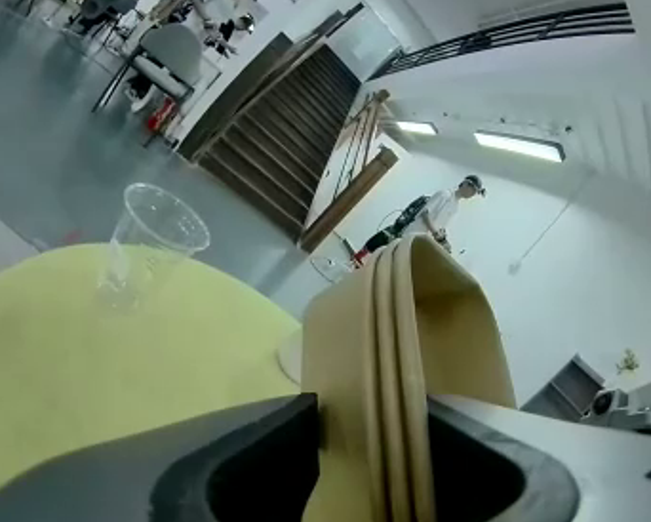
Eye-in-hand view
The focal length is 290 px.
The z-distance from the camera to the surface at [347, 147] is 147 inches.
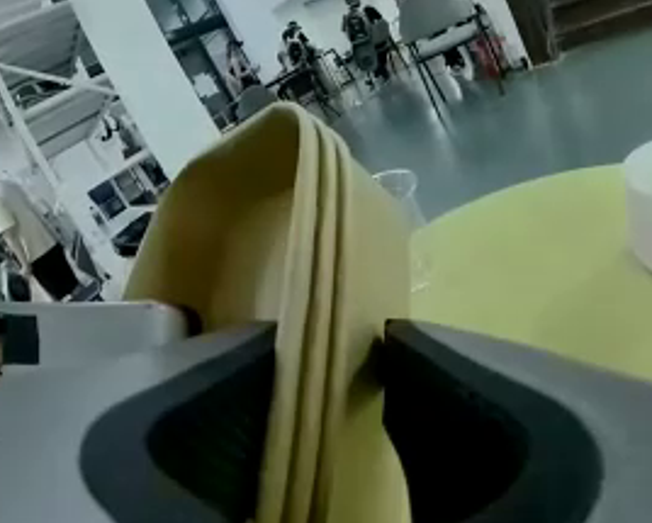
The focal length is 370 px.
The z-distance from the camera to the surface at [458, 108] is 85 inches.
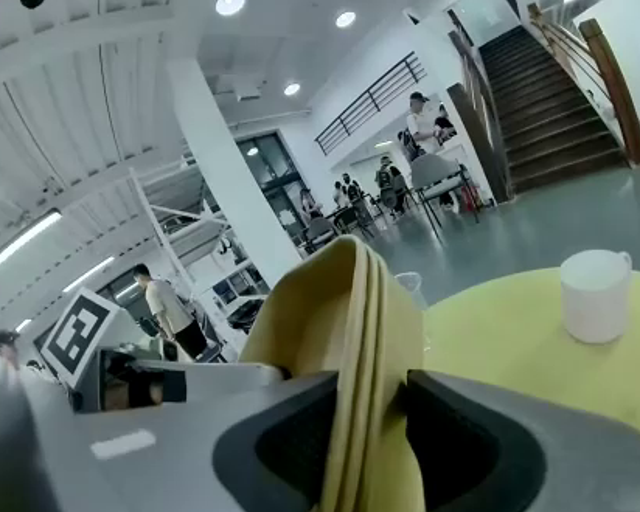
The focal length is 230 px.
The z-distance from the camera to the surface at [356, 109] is 240 inches.
